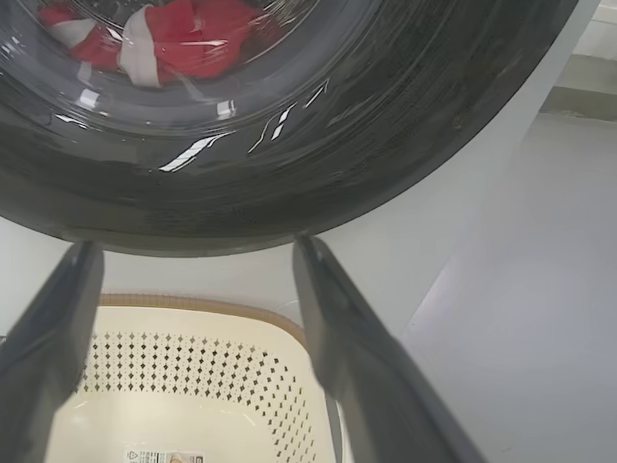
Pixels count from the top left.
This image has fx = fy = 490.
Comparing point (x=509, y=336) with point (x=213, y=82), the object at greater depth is point (x=509, y=336).
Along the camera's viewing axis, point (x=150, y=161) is 34.5 cm out.
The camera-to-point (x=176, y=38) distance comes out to 37.7 cm.
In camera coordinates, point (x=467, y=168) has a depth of 42.4 cm.
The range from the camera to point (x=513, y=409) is 65.9 cm.
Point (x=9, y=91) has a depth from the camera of 30.6 cm.
